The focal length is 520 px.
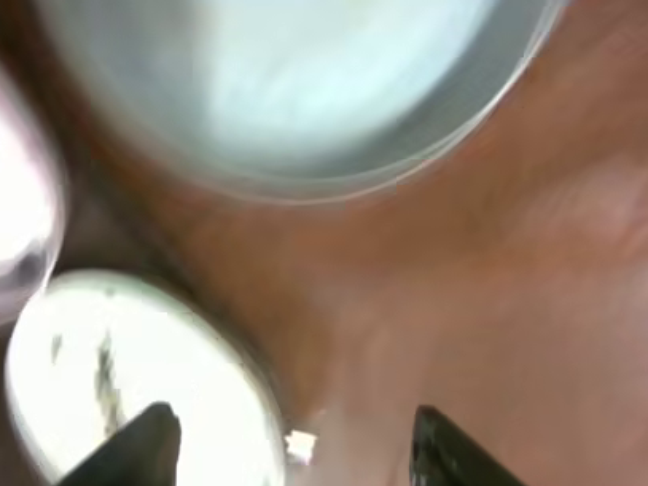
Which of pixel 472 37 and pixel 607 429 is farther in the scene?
pixel 607 429

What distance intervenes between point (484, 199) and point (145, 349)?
0.207 meters

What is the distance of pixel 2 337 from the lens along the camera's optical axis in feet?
1.106

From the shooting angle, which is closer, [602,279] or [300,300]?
[602,279]

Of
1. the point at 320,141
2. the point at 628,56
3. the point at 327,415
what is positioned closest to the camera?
the point at 628,56

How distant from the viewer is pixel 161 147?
0.242 meters

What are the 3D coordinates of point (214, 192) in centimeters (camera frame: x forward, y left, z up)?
(24.6, 5.3, 2.5)

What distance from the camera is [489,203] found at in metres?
0.213

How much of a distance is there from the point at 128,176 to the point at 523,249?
7.39 inches

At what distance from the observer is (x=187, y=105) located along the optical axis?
0.727ft

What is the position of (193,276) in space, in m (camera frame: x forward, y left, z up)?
(0.270, 0.069, -0.018)

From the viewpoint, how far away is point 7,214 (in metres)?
0.284

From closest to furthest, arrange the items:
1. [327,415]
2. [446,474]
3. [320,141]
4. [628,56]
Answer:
[446,474]
[628,56]
[320,141]
[327,415]

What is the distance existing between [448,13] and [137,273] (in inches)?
7.87

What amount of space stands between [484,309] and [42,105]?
0.236 metres

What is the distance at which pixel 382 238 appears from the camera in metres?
0.232

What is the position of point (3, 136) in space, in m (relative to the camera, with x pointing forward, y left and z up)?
(0.257, 0.167, 0.056)

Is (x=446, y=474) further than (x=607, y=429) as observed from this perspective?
No

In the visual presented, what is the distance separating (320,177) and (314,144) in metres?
0.014

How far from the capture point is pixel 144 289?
0.903ft

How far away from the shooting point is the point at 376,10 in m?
0.189

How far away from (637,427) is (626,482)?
3.4 centimetres

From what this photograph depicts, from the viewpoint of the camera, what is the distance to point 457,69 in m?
0.189
